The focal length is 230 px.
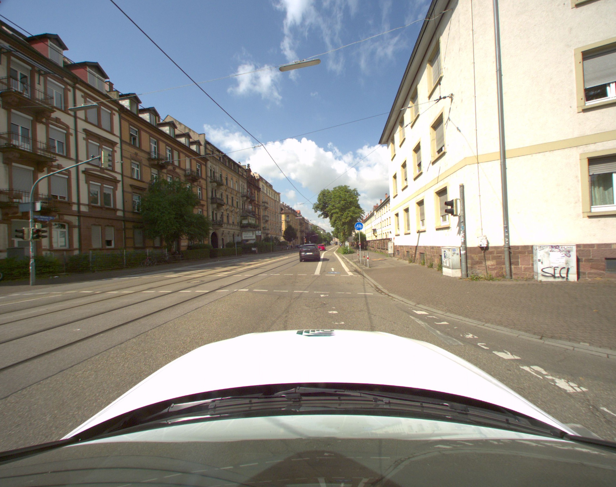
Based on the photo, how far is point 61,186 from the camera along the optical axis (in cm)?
1833

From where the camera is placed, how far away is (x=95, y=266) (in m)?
16.6

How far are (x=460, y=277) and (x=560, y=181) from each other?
391 cm

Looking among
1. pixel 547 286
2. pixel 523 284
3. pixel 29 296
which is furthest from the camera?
pixel 29 296

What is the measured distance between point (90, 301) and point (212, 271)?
7.82 m

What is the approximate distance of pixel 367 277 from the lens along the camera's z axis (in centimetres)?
1050

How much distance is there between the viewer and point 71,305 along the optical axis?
6768 mm

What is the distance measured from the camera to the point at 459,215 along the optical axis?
8.43m

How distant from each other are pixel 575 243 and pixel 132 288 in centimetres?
1546

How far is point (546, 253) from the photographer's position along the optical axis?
22.2 ft

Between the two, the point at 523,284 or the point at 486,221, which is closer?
the point at 523,284

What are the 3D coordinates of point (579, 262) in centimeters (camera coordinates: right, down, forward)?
(774, 58, 668)

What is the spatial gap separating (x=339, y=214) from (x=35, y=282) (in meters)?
32.1

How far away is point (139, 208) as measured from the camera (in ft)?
71.8

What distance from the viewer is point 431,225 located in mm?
11224

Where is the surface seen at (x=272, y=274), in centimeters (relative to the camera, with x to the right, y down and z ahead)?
(-201, 163, 1172)

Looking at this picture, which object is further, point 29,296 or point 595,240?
point 29,296

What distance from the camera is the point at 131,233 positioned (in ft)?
79.0

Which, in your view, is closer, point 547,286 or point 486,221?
point 547,286

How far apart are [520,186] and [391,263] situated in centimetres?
759

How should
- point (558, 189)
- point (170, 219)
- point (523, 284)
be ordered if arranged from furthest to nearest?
1. point (170, 219)
2. point (558, 189)
3. point (523, 284)

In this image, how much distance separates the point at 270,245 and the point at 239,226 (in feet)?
25.6

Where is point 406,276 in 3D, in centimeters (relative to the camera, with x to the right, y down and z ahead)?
(390, 140, 952)
